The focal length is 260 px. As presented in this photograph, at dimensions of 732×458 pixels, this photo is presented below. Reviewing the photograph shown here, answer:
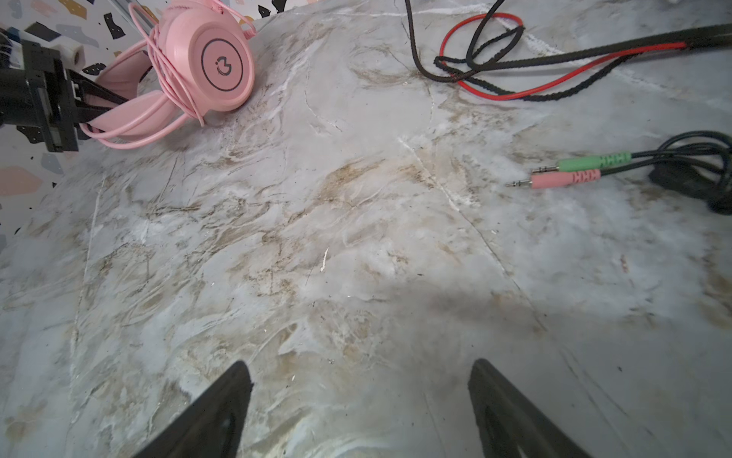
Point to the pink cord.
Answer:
(174,91)

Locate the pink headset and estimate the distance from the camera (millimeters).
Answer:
(221, 63), 307 millimeters

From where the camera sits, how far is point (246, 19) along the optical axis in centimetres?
52.5

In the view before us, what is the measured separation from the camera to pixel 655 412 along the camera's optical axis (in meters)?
0.108

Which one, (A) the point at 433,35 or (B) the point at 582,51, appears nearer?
(B) the point at 582,51

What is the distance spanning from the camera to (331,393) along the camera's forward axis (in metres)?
0.156

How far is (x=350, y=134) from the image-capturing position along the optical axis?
0.252 metres

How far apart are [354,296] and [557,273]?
120mm

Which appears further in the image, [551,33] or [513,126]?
[551,33]

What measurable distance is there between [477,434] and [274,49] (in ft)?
1.594

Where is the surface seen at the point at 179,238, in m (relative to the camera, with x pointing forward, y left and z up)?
(0.275, 0.193, -0.012)

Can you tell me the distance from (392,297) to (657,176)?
6.20 inches

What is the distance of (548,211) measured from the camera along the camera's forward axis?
0.518 ft

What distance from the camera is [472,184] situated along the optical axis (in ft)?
0.601

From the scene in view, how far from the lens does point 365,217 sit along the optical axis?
20.3 centimetres

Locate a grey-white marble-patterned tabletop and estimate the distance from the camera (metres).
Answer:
(357, 237), 0.197 metres

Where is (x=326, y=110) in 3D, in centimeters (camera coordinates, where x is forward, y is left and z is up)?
(28.4, 3.8, 12.0)

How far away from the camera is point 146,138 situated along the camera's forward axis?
319mm

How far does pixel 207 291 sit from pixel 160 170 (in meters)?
0.232
